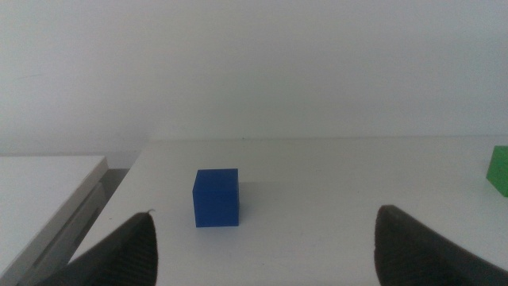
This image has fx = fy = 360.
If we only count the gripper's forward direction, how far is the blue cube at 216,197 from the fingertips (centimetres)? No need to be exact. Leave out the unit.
26

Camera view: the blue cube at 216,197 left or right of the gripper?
left

